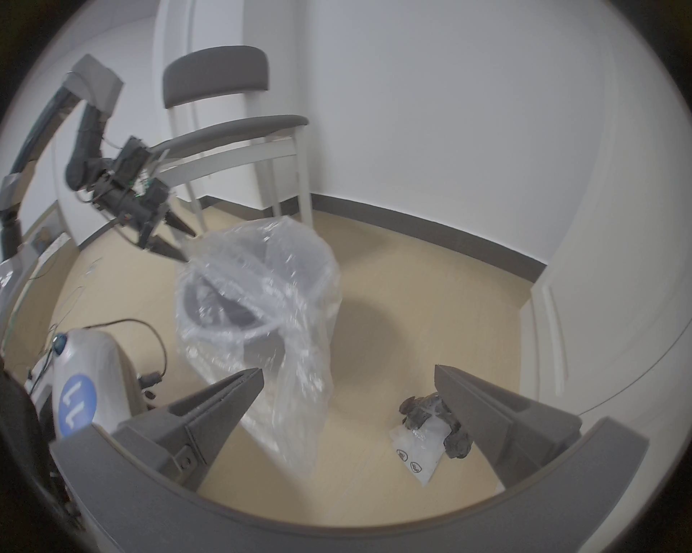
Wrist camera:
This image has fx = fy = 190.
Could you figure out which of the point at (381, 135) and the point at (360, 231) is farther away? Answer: The point at (360, 231)
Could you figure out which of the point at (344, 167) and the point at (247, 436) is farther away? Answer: The point at (344, 167)
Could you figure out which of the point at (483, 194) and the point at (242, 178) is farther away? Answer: The point at (242, 178)
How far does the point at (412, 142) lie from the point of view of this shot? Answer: 21.4 in
